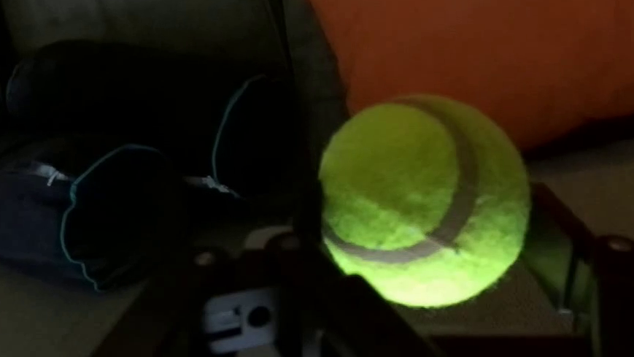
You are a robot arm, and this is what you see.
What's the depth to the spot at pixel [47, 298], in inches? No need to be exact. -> 24 inches
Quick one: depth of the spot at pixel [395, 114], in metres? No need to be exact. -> 0.16 metres
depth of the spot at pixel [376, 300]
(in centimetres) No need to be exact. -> 10 centimetres
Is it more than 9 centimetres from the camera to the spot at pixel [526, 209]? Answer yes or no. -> Yes
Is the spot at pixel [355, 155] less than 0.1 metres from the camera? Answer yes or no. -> No
